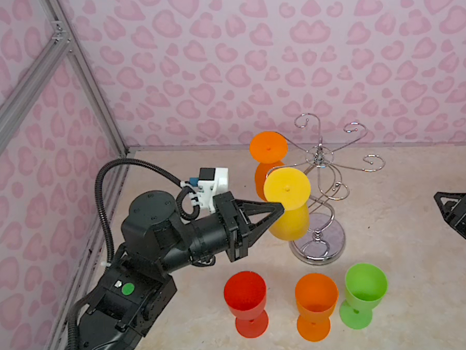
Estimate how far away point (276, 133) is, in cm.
79.2
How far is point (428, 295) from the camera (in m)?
0.92
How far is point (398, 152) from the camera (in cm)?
122.3
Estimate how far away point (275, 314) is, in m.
0.90
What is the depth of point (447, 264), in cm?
98.0
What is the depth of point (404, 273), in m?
0.95
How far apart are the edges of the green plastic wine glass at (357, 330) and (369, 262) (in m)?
0.20
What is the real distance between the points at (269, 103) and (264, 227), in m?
0.63
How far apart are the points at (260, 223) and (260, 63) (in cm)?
60.6
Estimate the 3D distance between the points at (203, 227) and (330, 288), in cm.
33.1
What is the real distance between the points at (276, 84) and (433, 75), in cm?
43.6
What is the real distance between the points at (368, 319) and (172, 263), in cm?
53.2
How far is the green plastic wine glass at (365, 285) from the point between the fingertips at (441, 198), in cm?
23.8
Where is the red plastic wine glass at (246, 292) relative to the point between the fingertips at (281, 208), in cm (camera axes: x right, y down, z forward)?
-7.5, 18.3, 17.8
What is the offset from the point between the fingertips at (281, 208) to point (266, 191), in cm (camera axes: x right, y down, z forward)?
-2.4, -2.7, 1.3
